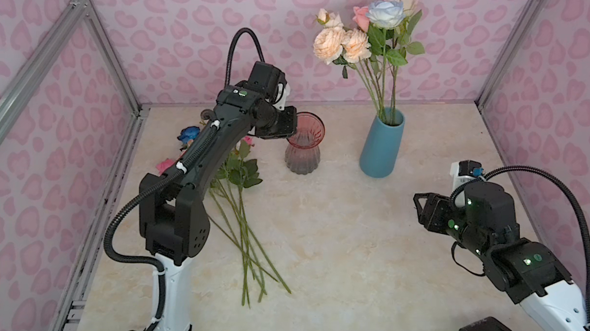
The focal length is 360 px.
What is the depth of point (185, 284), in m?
0.62
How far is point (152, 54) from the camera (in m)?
1.11
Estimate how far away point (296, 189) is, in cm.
102.4
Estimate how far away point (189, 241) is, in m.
0.54
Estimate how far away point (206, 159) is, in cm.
57.2
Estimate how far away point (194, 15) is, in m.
1.02
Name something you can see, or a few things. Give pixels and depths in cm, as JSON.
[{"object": "teal ceramic vase", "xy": [378, 159], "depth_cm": 103.4}, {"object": "pale blue rose stem", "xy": [385, 15], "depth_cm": 73.2}]
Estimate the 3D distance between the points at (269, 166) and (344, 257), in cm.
33.6
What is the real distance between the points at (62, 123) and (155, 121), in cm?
32.2
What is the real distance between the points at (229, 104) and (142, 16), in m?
0.56
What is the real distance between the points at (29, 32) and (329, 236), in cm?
84.3
